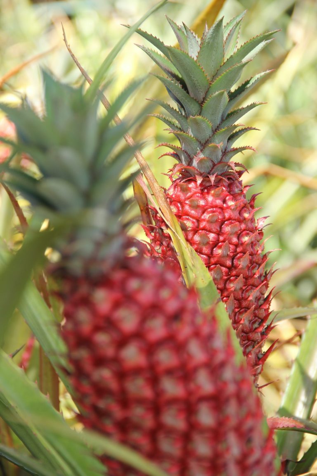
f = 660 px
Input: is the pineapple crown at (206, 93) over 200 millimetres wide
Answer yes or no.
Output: No
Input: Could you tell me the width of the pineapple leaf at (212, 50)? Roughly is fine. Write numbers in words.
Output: Nineteen millimetres
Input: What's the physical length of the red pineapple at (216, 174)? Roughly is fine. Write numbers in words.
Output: Three hundred millimetres
